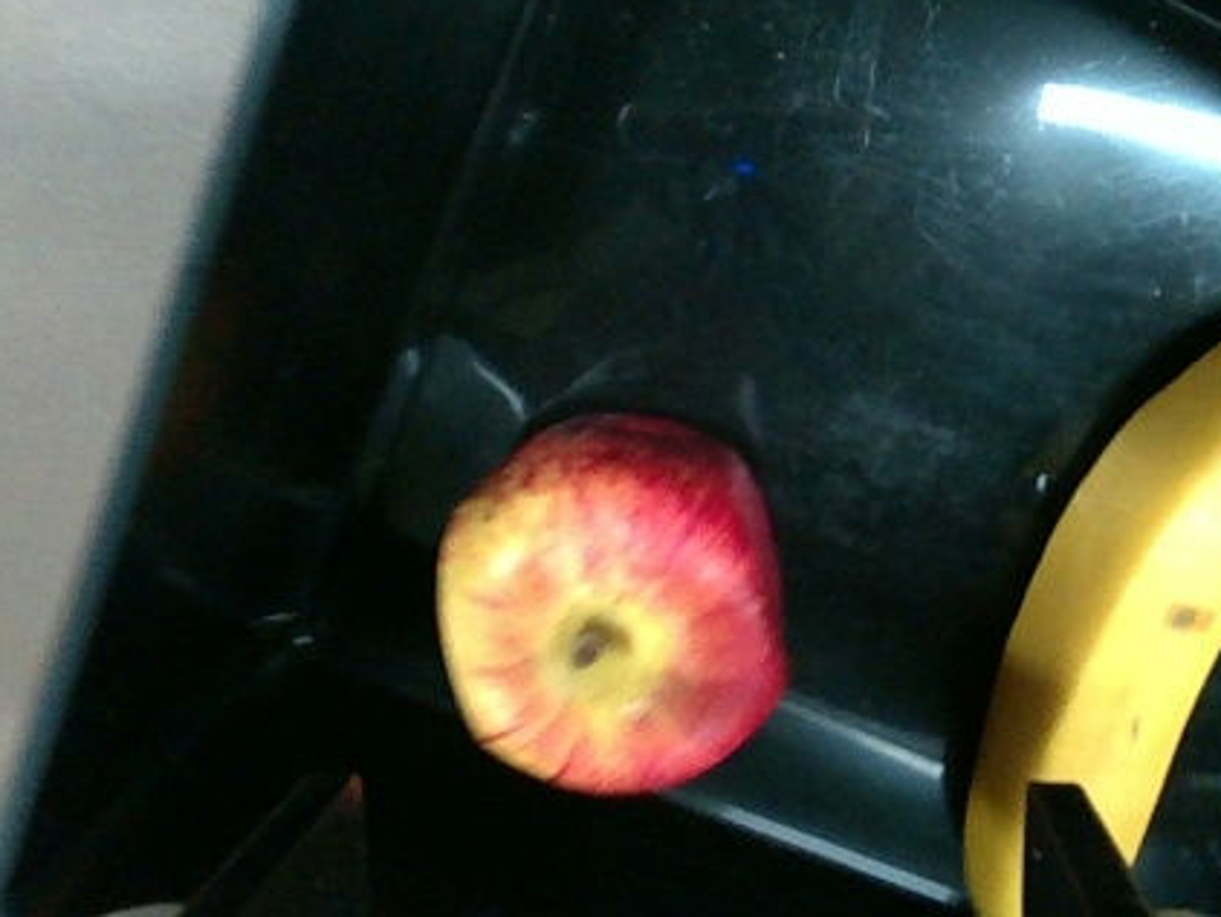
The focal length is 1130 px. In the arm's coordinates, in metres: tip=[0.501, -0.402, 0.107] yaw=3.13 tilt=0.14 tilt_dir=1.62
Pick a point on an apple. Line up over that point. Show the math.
Apple: pixel (614, 603)
Where the gripper would land: (706, 707)
Offset right in the image ≈ -0.015 m
Offset up in the image ≈ 0.021 m
Image right, in the arm's axes = (cos(yaw), sin(yaw)) = (cos(3.13), sin(3.13)) = (-1.000, 0.012)
Image up, in the arm's axes = (-sin(yaw), cos(yaw)) = (-0.012, -1.000)
Move = offset right · image right + offset up · image up = -0.015 · (-1.000, 0.012) + 0.021 · (-0.012, -1.000) = (0.015, -0.021) m
New position = tip + move = (0.501, -0.402) + (0.015, -0.021) = (0.516, -0.423) m
Length of the move = √(0.015² + (-0.021)²) = 0.026 m
Lined up before moving (within 0.02 m)? 0.026 ≥ 0.02, so no
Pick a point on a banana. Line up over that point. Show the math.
Banana: pixel (1219, 553)
Where the gripper would land: (706, 707)
Offset right in the image ≈ 0.104 m
Offset up in the image ≈ 0.018 m
Image right, in the arm's axes = (cos(yaw), sin(yaw)) = (cos(3.13), sin(3.13)) = (-1.000, 0.012)
Image up, in the arm's axes = (-sin(yaw), cos(yaw)) = (-0.012, -1.000)
Move = offset right · image right + offset up · image up = 0.104 · (-1.000, 0.012) + 0.018 · (-0.012, -1.000) = (-0.104, -0.017) m
New position = tip + move = (0.501, -0.402) + (-0.104, -0.017) = (0.397, -0.419) m
Length of the move = √((-0.104)² + (-0.017)²) = 0.105 m
Lined up before moving (within 0.02 m)? 0.105 ≥ 0.02, so no
